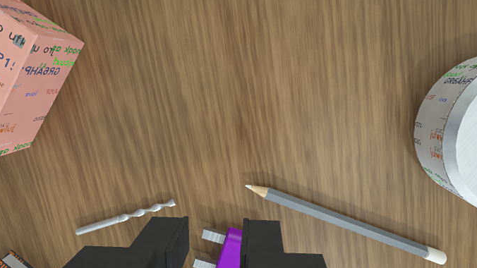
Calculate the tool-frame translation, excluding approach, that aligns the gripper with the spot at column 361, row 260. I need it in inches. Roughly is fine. right: 3 inches; down: 2 inches
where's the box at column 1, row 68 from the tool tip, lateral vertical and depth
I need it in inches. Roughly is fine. left: 4 inches; up: 3 inches; forward: 1 inch
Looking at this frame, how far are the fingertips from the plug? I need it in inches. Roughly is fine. 3 inches
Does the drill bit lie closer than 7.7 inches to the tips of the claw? yes
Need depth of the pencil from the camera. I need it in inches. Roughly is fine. 7 inches
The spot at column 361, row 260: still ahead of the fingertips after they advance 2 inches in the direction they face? yes
